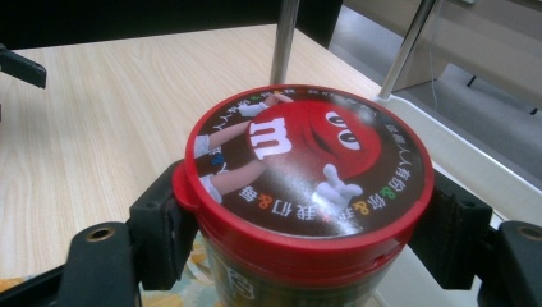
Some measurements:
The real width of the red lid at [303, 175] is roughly 0.062 meters.
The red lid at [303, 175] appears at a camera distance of 0.070 meters.
